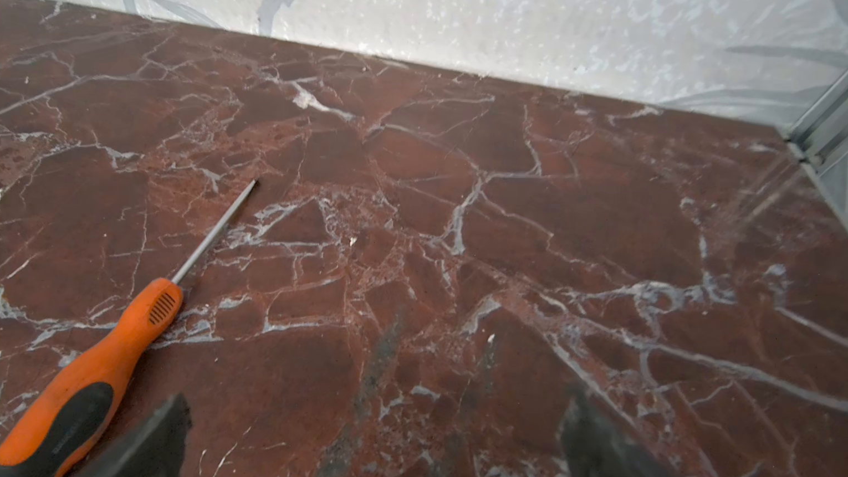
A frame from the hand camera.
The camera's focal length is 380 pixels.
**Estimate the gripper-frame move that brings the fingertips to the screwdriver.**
The fingertips need to go 13.3 cm to the left, 6.7 cm down and 3.9 cm forward.

